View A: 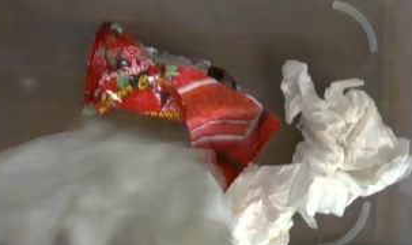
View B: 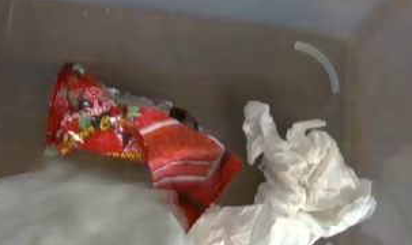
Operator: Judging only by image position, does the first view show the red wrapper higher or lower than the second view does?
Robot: higher
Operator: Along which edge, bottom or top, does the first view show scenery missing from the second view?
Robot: bottom
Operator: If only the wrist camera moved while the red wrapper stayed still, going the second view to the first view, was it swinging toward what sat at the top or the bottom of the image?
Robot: the bottom
